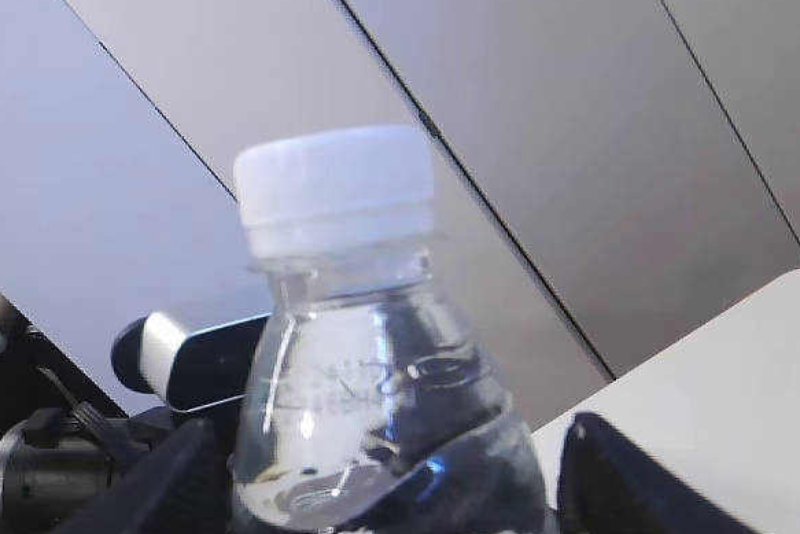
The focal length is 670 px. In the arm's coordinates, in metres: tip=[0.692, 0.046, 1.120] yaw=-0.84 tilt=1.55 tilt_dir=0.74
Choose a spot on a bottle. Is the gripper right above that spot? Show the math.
Bottle: pixel (364, 404)
Spot straight below the gripper: (386, 435)
Error right in the image ≈ 0.006 m, after correcting for the viewing angle (in raw pixels, the point is left of the landing spot)
Error up in the image ≈ -0.015 m, after correcting for the viewing angle (in raw pixels, the point is above the landing spot)
Image right, in the arm's axes = (cos(yaw), sin(yaw)) = (cos(-0.84), sin(-0.84)) = (0.667, -0.745)
Image up, in the arm's axes = (-sin(yaw), cos(yaw)) = (0.745, 0.667)
Move = error right × image right + error up × image up = 0.006 × (0.667, -0.745) + (-0.015) × (0.745, 0.667) = (-0.007, -0.014) m
New position = tip + move = (0.692, 0.046) + (-0.007, -0.014) = (0.685, 0.032) m
Distance to move = √((-0.007)² + (-0.014)²) = 0.016 m
Lined up (within 0.02 m)? 0.016 < 0.02, so yes
